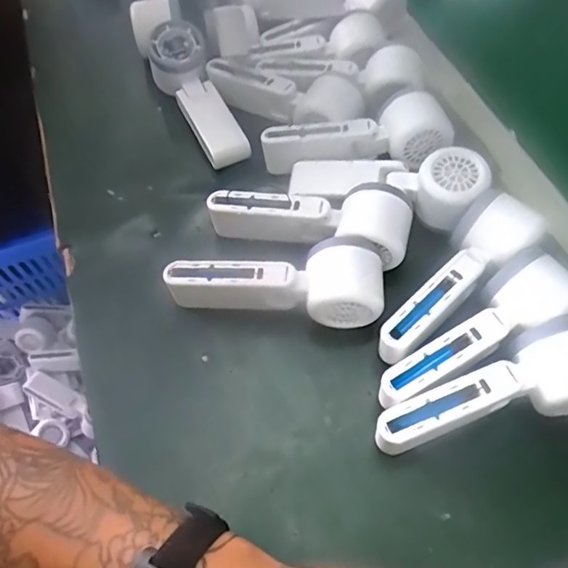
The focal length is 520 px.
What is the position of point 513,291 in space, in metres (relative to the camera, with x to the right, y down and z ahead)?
(0.165, 0.005, 0.372)

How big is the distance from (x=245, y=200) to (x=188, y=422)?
18.3 cm

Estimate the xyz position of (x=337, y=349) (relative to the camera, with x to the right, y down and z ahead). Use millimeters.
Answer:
(42, 51, 401)

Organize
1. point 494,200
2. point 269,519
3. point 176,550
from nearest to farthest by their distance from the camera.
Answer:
point 176,550 < point 269,519 < point 494,200

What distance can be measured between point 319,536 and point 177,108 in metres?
0.42

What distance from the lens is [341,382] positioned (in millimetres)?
388

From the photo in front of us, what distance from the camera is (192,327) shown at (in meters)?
0.42

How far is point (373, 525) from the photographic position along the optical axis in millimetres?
342

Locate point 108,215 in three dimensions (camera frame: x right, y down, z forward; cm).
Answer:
(-16.4, -6.4, 48.1)

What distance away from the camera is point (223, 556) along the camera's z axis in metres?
0.28

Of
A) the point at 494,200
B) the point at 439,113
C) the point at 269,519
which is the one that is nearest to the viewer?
the point at 269,519

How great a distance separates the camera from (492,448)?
14.20 inches

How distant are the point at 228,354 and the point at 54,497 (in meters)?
0.16

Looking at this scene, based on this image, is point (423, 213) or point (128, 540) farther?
point (423, 213)

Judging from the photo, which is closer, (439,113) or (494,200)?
(494,200)

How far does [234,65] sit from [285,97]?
6.1 centimetres

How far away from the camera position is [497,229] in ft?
1.30

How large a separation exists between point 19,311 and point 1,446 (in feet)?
2.40

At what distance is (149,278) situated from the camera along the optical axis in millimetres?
432

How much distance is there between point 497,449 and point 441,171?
0.22 meters

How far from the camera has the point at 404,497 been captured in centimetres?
34.9

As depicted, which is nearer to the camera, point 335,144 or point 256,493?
point 256,493

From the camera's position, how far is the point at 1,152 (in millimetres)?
719
